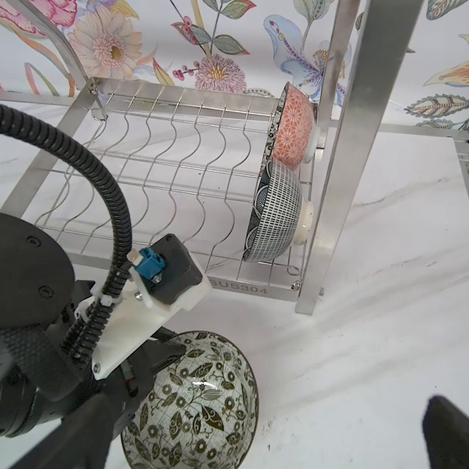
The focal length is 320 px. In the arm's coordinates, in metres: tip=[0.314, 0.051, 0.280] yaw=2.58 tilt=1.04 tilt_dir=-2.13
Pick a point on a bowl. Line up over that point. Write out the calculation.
Bowl: pixel (189, 435)
Going straight down, the gripper lands at: (262, 440)
Offset right in the picture ≈ -0.067 m
Offset up in the picture ≈ 0.004 m
Picture right, in the arm's axes = (cos(yaw), sin(yaw)) = (cos(2.58), sin(2.58)) = (-0.846, 0.533)
Picture up, in the arm's axes = (-sin(yaw), cos(yaw)) = (-0.533, -0.846)
Move = offset right × picture right + offset up × picture up = -0.067 × (-0.846, 0.533) + 0.004 × (-0.533, -0.846) = (0.055, -0.039) m
New position = tip + move = (0.314, 0.051) + (0.055, -0.039) = (0.369, 0.012) m
Distance to move = √(0.055² + (-0.039)²) = 0.067 m
Lined up to begin with (within 0.02 m)? 0.067 ≥ 0.02, so no
